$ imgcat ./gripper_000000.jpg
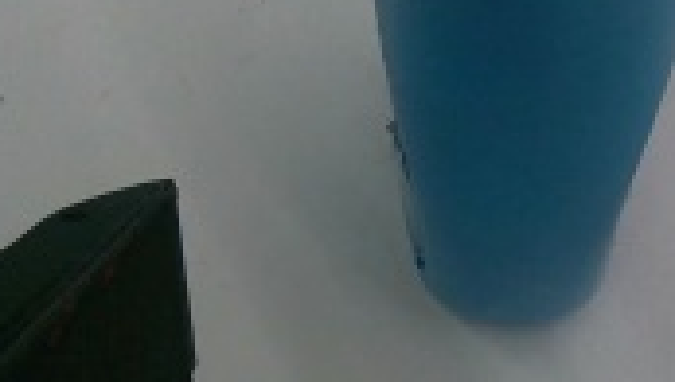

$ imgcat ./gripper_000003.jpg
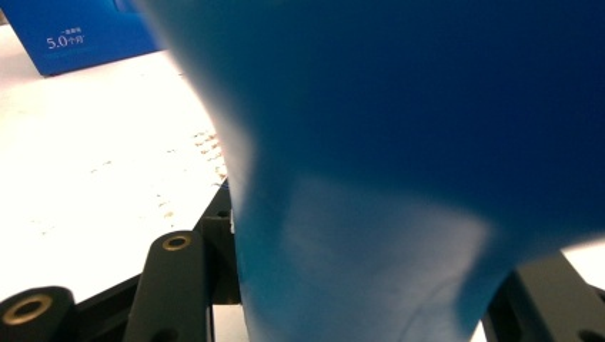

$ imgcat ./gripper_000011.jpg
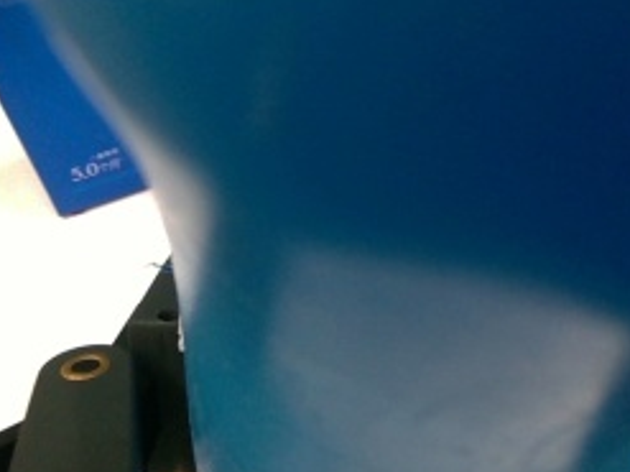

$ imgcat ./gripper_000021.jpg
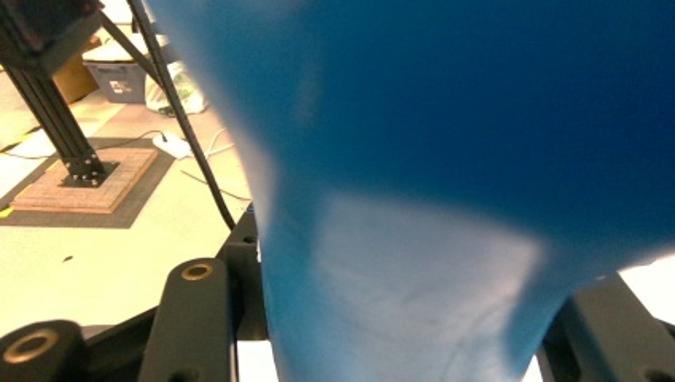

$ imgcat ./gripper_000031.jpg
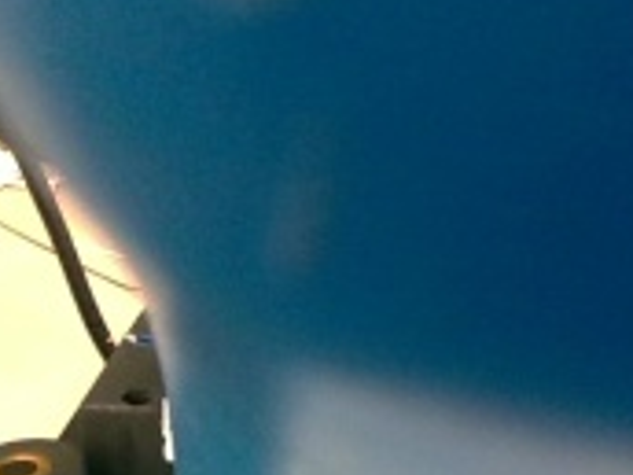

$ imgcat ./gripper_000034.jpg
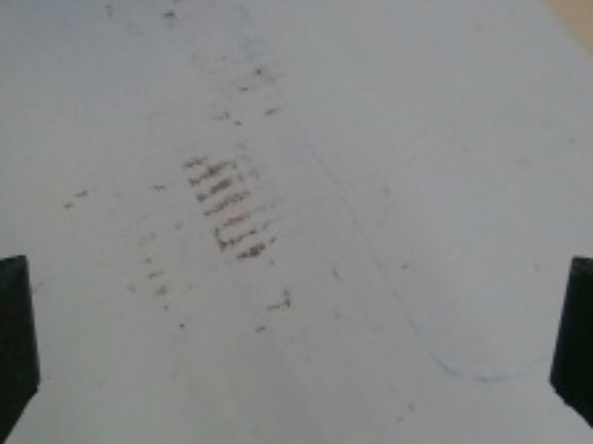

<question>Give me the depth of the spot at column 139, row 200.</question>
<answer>330 mm</answer>
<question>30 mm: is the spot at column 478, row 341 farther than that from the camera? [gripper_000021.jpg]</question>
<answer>yes</answer>
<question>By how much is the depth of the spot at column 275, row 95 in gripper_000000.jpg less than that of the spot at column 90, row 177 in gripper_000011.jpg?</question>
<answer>135 mm</answer>
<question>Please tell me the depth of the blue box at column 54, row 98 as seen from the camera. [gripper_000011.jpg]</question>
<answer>323 mm</answer>
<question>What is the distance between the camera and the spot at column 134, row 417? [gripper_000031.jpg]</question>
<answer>88 mm</answer>
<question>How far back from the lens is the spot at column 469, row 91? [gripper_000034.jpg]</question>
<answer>389 mm</answer>
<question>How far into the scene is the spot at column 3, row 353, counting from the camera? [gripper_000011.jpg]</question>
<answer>302 mm</answer>
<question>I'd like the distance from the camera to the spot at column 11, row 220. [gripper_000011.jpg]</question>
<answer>382 mm</answer>
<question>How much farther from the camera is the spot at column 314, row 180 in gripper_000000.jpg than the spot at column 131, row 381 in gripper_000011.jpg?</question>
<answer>142 mm</answer>
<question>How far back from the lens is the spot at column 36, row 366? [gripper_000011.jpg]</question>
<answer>294 mm</answer>
